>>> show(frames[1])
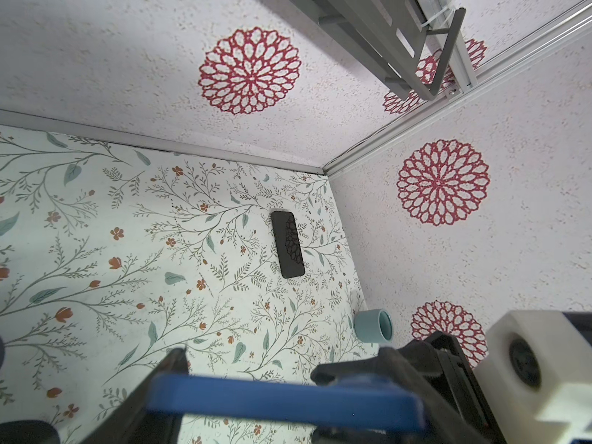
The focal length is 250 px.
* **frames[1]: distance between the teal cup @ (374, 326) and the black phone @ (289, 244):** 29 cm
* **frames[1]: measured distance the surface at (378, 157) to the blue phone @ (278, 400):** 79 cm
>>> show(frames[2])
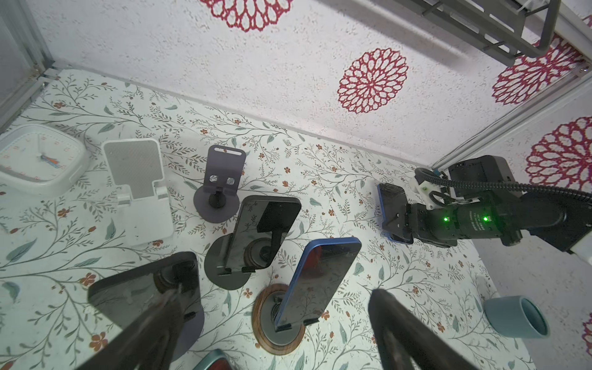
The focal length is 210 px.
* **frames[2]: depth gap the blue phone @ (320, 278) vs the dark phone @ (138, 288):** 9 cm
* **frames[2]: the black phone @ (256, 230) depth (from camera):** 25 cm
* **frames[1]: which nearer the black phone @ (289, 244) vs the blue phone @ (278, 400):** The blue phone
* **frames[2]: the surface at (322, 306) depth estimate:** 27 cm
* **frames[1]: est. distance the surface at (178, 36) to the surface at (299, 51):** 18 cm
